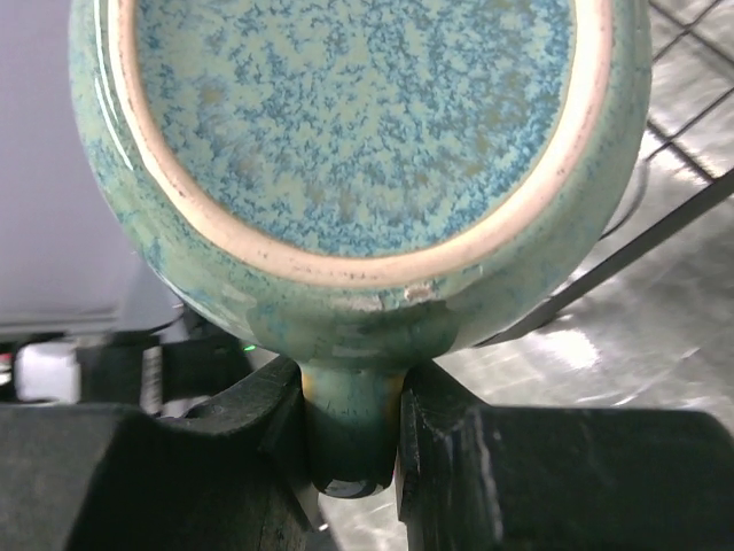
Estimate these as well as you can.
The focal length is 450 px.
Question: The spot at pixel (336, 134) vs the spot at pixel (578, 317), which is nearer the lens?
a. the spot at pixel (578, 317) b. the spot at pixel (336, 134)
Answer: b. the spot at pixel (336, 134)

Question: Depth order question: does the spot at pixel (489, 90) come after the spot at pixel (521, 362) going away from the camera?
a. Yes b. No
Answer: b. No

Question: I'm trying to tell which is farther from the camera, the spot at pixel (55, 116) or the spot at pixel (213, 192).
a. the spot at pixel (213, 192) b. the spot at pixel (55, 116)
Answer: b. the spot at pixel (55, 116)

